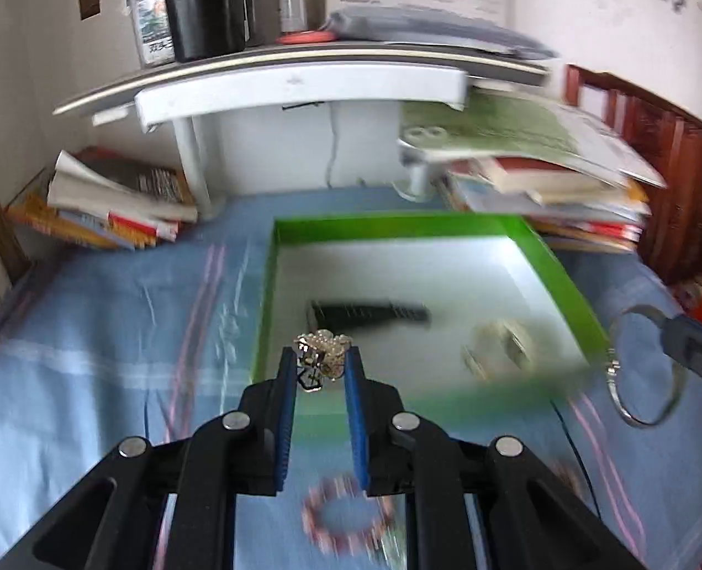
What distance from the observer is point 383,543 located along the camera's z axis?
182mm

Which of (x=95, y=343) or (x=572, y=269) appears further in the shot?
(x=572, y=269)

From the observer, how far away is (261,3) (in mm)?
259

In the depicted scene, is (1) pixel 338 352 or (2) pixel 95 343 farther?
(2) pixel 95 343

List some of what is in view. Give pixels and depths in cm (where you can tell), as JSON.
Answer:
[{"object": "green box", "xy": [267, 295], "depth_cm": 26.5}, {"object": "black comb", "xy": [367, 313], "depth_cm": 31.4}, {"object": "white shelf", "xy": [296, 85], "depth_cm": 20.4}, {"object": "sparkly silver trinket", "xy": [323, 349], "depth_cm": 12.2}, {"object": "red beaded bracelet", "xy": [346, 518]}]

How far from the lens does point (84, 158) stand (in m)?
0.375

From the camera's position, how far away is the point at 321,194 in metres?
0.548

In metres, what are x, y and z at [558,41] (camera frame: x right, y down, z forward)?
(0.402, -0.439, 0.418)

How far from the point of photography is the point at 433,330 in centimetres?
31.8

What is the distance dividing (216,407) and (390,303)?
0.614 feet

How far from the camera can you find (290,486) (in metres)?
0.214

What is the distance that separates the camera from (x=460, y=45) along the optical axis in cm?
22.7

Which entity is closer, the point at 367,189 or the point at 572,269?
the point at 572,269

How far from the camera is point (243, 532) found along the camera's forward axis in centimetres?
18.3

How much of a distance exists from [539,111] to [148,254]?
55.5cm

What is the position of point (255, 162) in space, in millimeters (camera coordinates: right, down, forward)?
(-156, -203, 523)

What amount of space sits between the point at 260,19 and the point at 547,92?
52.4 cm

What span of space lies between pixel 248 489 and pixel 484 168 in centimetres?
36.9
